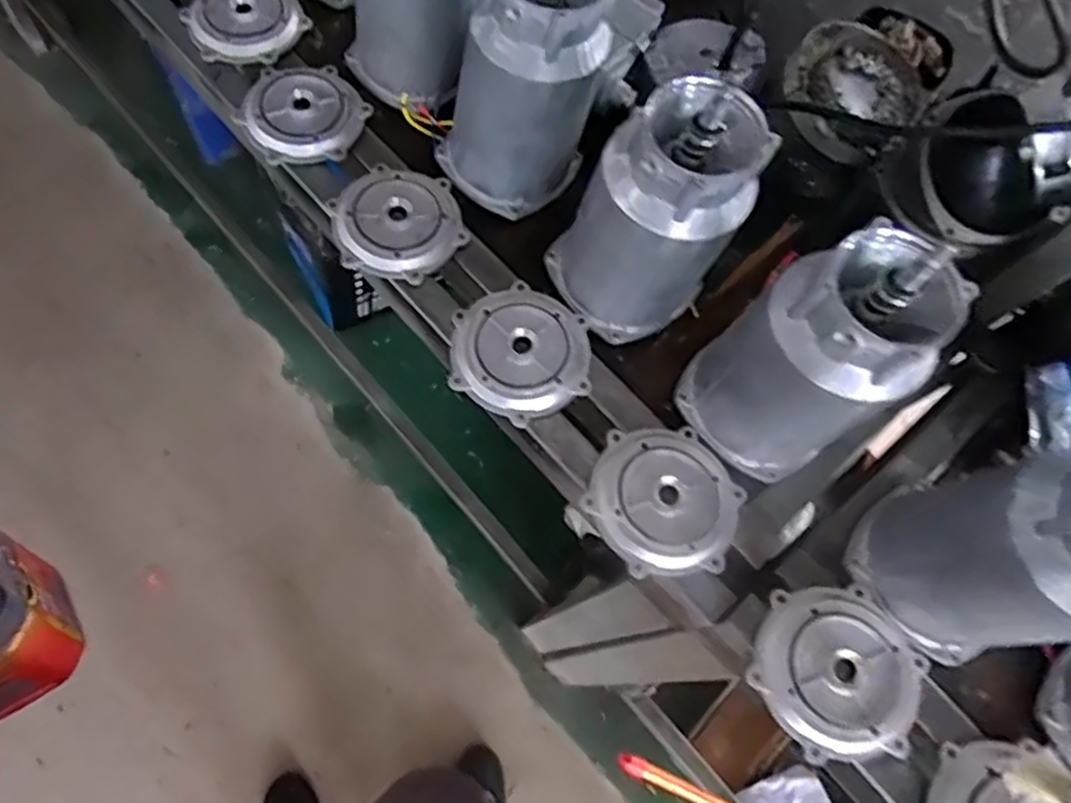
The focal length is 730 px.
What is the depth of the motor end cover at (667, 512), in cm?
62.6
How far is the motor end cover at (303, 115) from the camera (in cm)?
76.2
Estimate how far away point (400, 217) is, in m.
0.71
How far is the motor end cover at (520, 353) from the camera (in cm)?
66.8
